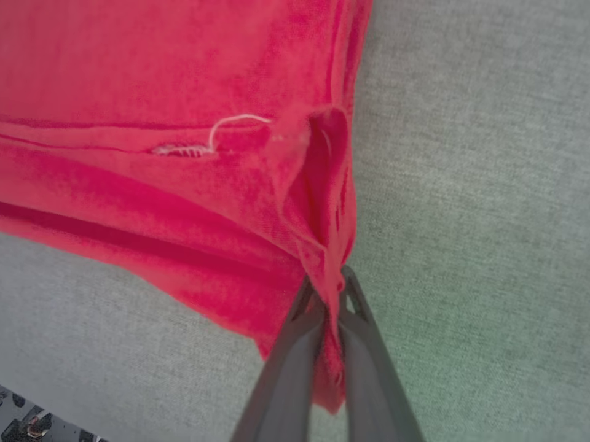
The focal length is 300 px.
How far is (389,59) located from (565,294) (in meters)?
0.104

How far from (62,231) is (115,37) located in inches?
3.33

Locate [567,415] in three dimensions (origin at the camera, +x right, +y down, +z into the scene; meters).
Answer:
(0.098, 0.070, 0.096)

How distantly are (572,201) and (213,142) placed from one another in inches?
5.06

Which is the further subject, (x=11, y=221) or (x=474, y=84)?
(x=11, y=221)

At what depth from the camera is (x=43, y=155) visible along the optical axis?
13.7 centimetres

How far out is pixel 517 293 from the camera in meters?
0.099

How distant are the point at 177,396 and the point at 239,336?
4.5 cm

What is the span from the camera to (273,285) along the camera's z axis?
115 mm

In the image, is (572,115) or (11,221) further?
(11,221)

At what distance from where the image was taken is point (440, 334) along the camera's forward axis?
107 millimetres

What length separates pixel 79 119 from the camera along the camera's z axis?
13.5 centimetres

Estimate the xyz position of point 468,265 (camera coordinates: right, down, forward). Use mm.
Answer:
(62, 16, 103)

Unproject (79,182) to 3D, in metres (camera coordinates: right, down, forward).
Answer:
(-0.089, -0.016, 0.133)

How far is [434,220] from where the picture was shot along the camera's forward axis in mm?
105

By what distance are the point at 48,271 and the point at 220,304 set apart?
95mm

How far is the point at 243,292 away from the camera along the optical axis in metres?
0.118

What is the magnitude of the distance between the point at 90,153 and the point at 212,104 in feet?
0.181

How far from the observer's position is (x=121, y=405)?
150 mm

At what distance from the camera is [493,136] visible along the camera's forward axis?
0.323 ft
